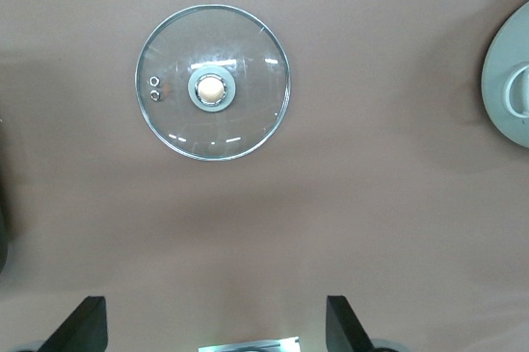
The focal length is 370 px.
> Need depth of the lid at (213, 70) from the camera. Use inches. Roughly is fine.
22 in
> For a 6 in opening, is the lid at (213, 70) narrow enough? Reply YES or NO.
NO
